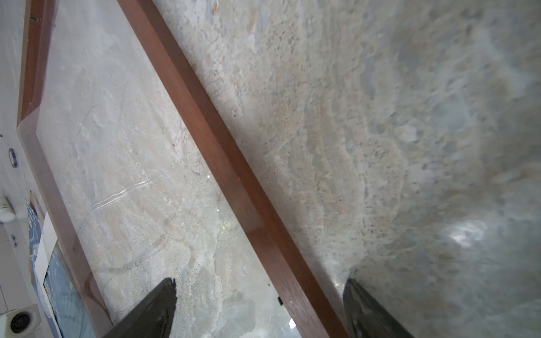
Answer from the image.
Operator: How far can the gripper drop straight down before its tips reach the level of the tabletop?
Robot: 2.3 cm
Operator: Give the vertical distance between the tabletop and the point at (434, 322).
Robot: 0.0 cm
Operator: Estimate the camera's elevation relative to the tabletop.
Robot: 9.6 cm
